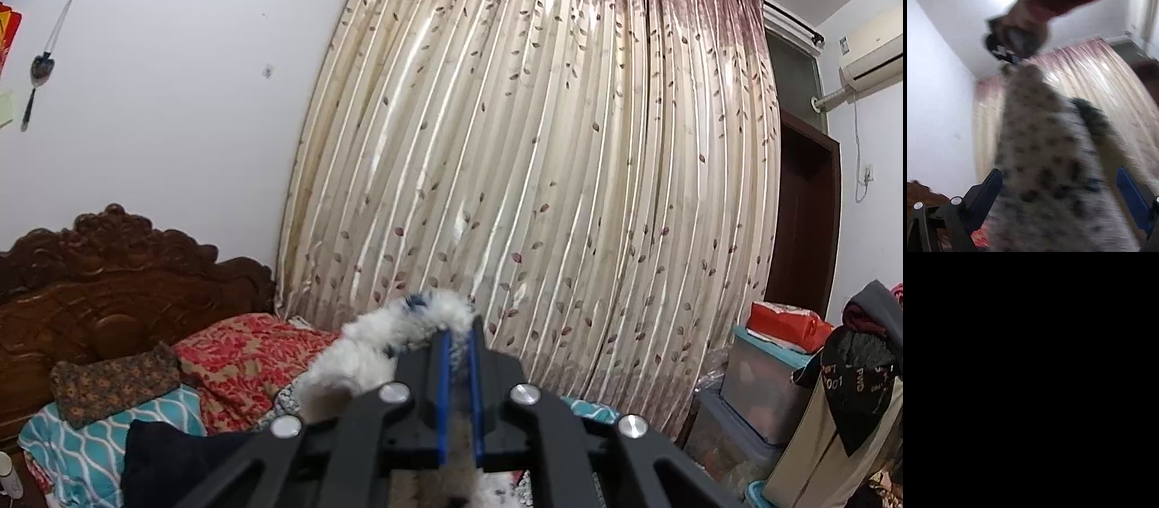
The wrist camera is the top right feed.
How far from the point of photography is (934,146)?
122.4 centimetres

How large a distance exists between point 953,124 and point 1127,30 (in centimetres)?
314.6

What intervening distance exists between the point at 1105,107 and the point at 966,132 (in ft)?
5.712

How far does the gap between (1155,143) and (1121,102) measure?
0.606 meters

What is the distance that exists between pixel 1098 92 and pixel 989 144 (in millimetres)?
1508

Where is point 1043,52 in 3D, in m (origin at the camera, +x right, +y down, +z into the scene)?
(0.139, -1.209, 2.292)

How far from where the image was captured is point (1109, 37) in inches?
82.52

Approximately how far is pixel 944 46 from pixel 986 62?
2.564 feet

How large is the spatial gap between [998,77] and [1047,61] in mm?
854

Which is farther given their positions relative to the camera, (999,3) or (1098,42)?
(1098,42)

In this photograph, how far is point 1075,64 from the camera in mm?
1951

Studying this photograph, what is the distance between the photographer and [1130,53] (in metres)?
1.864

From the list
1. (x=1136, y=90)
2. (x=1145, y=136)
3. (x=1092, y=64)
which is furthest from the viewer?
(x=1092, y=64)

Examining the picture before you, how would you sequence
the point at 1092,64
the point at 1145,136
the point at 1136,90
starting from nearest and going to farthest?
the point at 1145,136 → the point at 1136,90 → the point at 1092,64

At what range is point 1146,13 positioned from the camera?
1.264 m

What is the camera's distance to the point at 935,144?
4.084 feet

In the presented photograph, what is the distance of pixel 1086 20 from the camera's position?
6.056ft

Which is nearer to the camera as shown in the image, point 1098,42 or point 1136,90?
point 1136,90

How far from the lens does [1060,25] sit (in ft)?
6.325

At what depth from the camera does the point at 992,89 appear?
2341 millimetres

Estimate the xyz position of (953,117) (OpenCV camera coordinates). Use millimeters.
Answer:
(-988, -106, 1697)

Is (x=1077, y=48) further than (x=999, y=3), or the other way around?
(x=1077, y=48)

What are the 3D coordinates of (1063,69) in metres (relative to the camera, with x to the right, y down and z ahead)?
(0.401, -0.800, 1.989)
